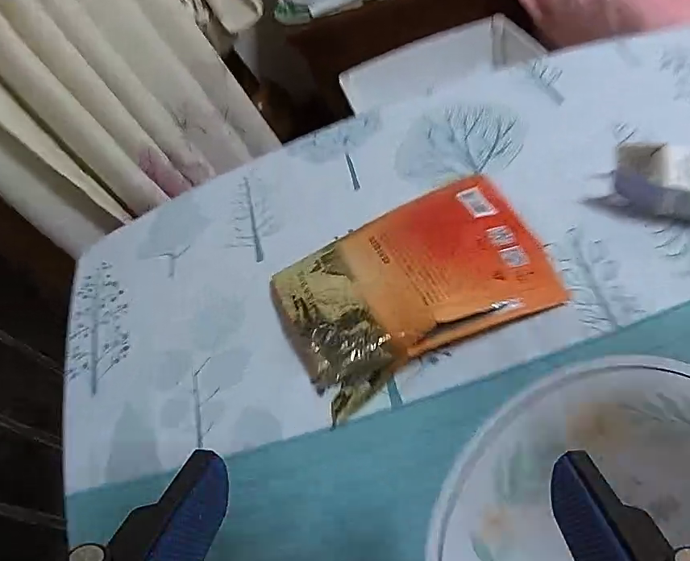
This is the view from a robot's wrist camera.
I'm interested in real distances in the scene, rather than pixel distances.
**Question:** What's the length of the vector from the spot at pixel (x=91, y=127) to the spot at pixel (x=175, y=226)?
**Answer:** 21.7 cm.

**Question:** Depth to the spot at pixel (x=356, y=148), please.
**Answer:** 37.2 cm.

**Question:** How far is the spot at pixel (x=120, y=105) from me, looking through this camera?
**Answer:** 54.8 cm.

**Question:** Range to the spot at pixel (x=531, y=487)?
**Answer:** 21.4 cm.

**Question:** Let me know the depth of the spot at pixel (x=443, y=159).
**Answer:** 33.8 cm.

